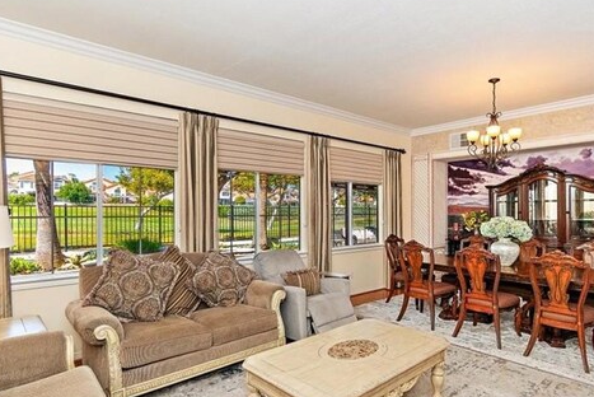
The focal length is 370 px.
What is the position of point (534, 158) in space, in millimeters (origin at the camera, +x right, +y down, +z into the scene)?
(4098, -688, 6030)

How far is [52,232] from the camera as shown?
11.8 ft

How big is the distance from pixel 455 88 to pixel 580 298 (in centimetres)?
268

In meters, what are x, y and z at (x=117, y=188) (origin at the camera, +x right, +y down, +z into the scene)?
(-1.78, -0.09, 3.92)

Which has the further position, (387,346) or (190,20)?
(190,20)

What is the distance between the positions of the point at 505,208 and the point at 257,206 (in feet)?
13.8

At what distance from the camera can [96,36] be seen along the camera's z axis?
3446 mm

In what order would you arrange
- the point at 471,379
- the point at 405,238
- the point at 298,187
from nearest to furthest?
the point at 471,379 < the point at 298,187 < the point at 405,238

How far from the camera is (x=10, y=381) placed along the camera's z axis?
2.10 metres

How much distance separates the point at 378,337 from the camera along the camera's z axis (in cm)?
261

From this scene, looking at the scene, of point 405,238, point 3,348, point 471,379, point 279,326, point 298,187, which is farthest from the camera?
point 405,238

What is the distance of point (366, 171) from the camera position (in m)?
6.05

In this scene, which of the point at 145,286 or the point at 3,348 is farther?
the point at 145,286

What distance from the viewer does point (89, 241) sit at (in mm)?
3782

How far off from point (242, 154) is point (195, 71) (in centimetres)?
103

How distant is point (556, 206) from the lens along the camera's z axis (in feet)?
17.8

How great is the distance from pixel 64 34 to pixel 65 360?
2698 millimetres

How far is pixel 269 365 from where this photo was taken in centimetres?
223

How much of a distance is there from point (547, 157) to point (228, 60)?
5.32 m

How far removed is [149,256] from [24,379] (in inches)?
55.0

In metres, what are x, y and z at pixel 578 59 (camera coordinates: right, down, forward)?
(2.77, -1.37, 3.45)

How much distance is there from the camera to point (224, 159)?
446 cm
